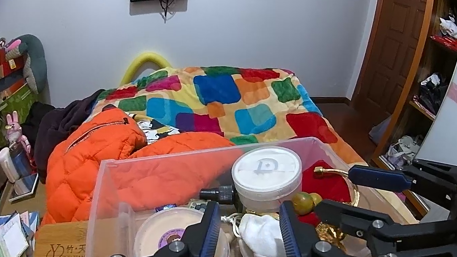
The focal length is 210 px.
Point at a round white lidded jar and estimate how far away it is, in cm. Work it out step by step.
Location: (267, 177)
Opposite edges: (234, 185), (301, 174)
Size in pixels = √((301 − 234)² + (185 − 174)²) = 68 px
Real size ≈ 5.9 cm
Distance = focal length × real size ÷ size in pixels = 210 × 5.9 ÷ 68 = 18.2 cm
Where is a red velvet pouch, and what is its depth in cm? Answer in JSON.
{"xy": [325, 183], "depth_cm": 19.1}
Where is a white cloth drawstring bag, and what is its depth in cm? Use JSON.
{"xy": [265, 240], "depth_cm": 13.9}
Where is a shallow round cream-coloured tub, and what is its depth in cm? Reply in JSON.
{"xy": [170, 234], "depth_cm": 13.1}
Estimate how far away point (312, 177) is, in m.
0.201
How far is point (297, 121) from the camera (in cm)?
64.8
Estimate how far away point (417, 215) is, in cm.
102.2
